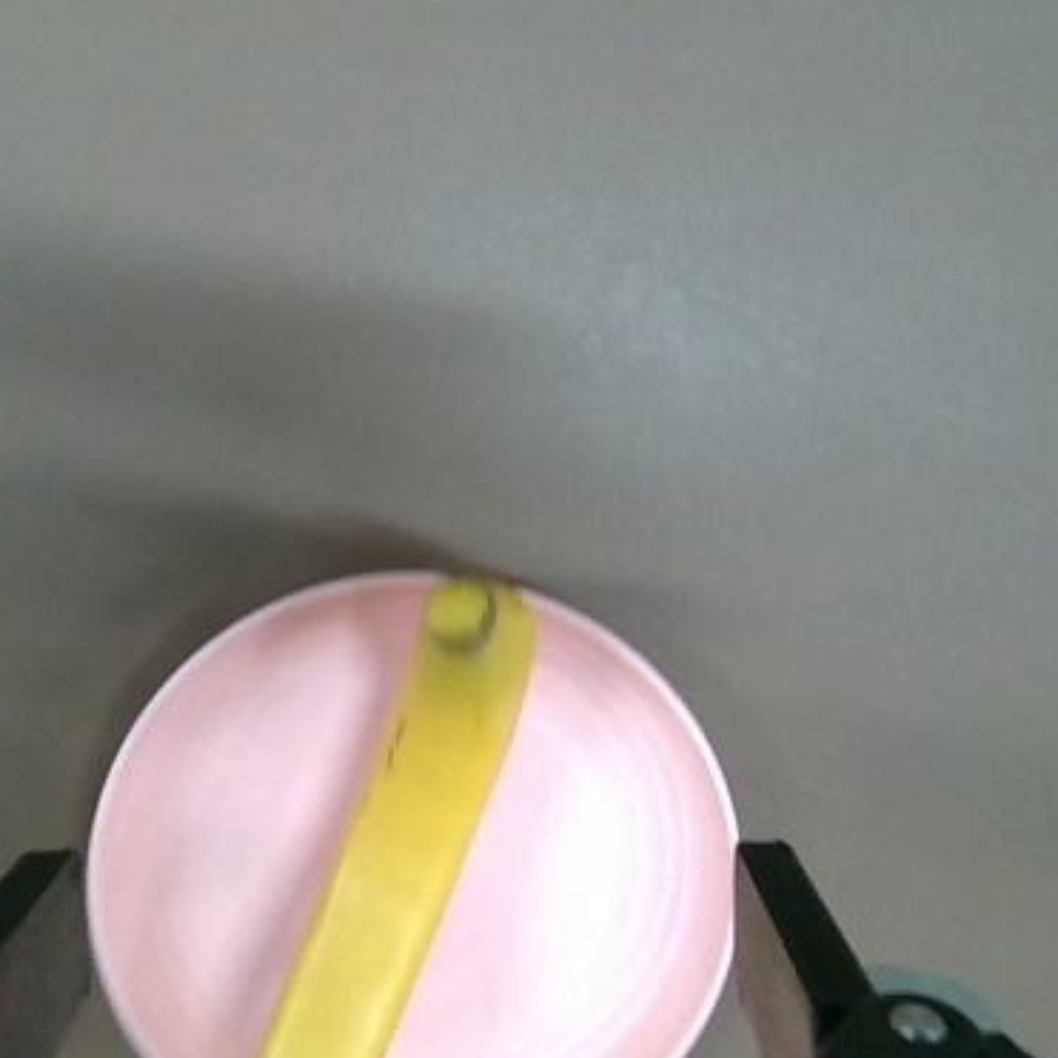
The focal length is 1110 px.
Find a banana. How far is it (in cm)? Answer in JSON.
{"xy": [460, 700], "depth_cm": 30.1}
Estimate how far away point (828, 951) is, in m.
0.118
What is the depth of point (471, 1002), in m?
0.346
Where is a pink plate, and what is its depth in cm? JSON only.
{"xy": [568, 988], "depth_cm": 34.4}
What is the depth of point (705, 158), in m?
0.325
